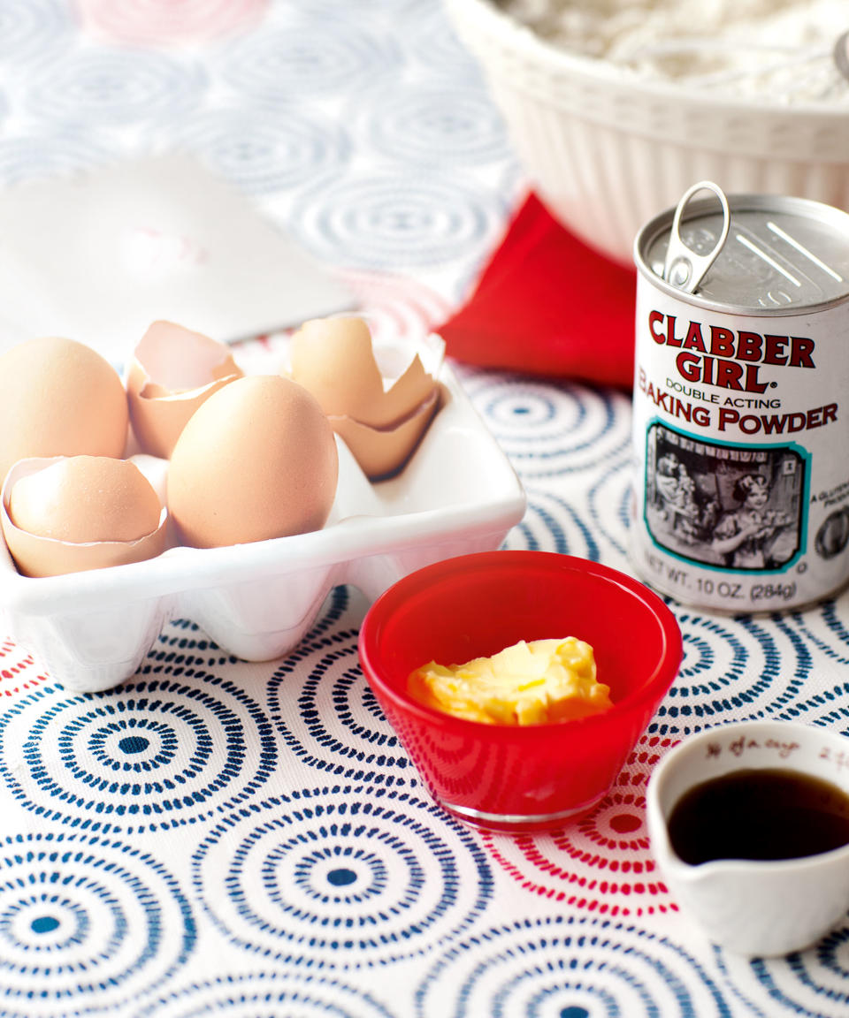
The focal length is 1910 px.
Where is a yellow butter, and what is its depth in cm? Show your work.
Location: (516, 685)
Opposite edges: (408, 689), (608, 687)
Apparent size = √((608 - 408)² + (689 - 687)²) = 200 px
Real size ≈ 5.0 cm
Depth = focal length · real size / apparent size = 1910 · 5.0 / 200 = 47.8 cm
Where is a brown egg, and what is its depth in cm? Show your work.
Location: (252, 464)
Opposite edges: (180, 535), (317, 403)
Apparent size = √((317 - 180)² + (535 - 403)²) = 190 px
Real size ≈ 5.0 cm
Depth = focal length · real size / apparent size = 1910 · 5.0 / 190 = 50.3 cm
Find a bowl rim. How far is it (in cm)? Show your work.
Location: (543, 561)
Opposite edges: (360, 637), (681, 643)
Apparent size = √((681 - 360)² + (643 - 637)²) = 321 px
Real size ≈ 8.2 cm
Depth = focal length · real size / apparent size = 1910 · 8.2 / 321 = 48.8 cm
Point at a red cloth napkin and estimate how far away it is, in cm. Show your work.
Location: (547, 307)
Opposite edges: (478, 285), (633, 334)
Apparent size = √((633 - 478)² + (334 - 285)²) = 163 px
Real size ≈ 5.9 cm
Depth = focal length · real size / apparent size = 1910 · 5.9 / 163 = 69.1 cm
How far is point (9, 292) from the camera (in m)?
0.724
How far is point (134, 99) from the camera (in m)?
0.924
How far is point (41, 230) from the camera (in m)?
0.771
